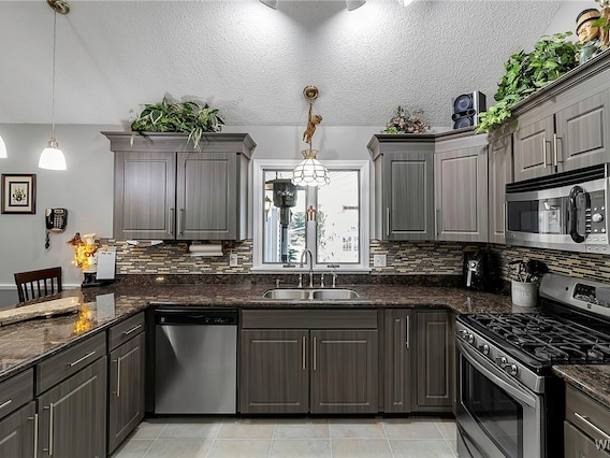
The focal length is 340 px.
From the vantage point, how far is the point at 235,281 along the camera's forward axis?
322 centimetres

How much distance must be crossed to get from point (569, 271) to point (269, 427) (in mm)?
2331

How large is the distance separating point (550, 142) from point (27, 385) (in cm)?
275

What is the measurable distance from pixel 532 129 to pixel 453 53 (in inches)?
39.8

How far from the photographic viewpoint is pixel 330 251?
3298 mm

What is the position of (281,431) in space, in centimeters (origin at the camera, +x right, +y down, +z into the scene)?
(-16, 144, 240)

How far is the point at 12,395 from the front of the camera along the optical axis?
1333 millimetres

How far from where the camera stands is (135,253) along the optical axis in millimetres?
3242

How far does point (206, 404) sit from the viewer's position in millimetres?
2498

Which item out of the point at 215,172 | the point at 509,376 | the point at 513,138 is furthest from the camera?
the point at 215,172

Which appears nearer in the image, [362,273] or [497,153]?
[497,153]

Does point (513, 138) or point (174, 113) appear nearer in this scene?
point (513, 138)

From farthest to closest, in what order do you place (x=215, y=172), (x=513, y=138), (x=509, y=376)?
(x=215, y=172), (x=513, y=138), (x=509, y=376)

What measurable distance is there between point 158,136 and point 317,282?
1892 millimetres

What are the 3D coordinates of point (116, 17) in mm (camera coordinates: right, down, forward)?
(-1367, -1534, 2492)

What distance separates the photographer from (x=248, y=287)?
10.1 feet

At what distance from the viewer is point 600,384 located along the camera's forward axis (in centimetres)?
112

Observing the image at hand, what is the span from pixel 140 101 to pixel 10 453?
2.64m

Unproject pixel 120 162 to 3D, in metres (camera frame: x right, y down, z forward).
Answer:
(-1.56, -0.56, 2.91)

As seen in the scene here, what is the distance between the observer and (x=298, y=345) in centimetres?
248

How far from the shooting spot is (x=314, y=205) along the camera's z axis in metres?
3.29

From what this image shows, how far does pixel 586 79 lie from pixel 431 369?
202cm

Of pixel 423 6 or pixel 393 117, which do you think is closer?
pixel 423 6
